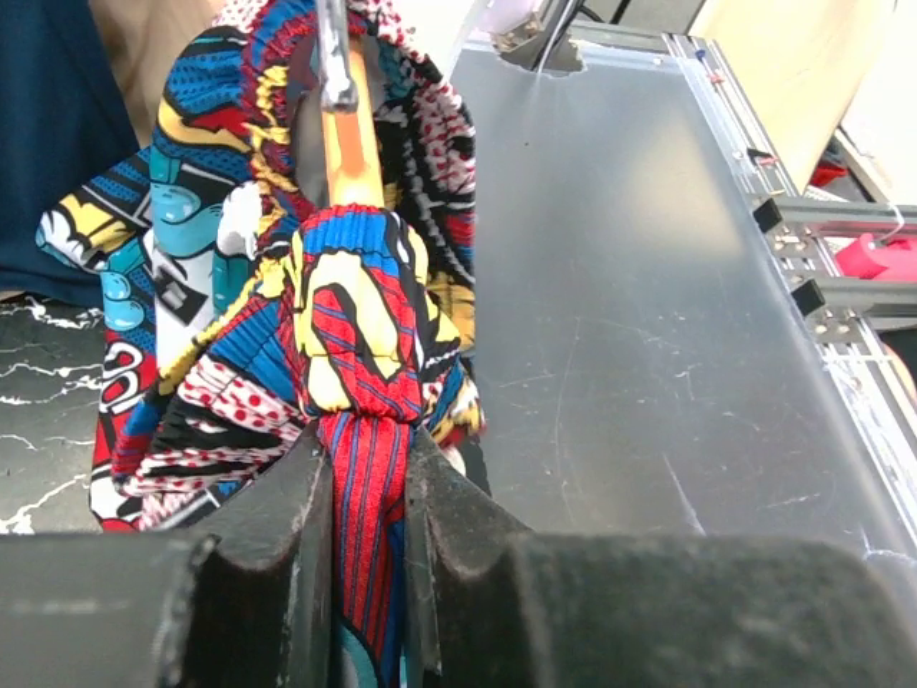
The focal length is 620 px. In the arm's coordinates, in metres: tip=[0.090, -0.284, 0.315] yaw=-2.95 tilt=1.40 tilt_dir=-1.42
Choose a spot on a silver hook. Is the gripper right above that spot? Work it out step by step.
Silver hook: pixel (341, 96)
Going straight down, the gripper lands at: (368, 423)
Error right in the picture ≈ -0.016 m
Error up in the picture ≈ 0.054 m
Picture right, in the arm's axes = (cos(yaw), sin(yaw)) = (cos(-2.95), sin(-2.95)) = (-0.982, -0.190)
Picture up, in the arm's axes = (-sin(yaw), cos(yaw)) = (0.190, -0.982)
Move = error right × picture right + error up × picture up = -0.016 × (-0.982, -0.190) + 0.054 × (0.190, -0.982) = (0.026, -0.050) m
Goal = tip + move = (0.090, -0.284) + (0.026, -0.050) = (0.116, -0.334) m
Distance to move = √(0.026² + (-0.050)²) = 0.056 m
Lined up (within 0.02 m)? 0.056 ≥ 0.02, so no
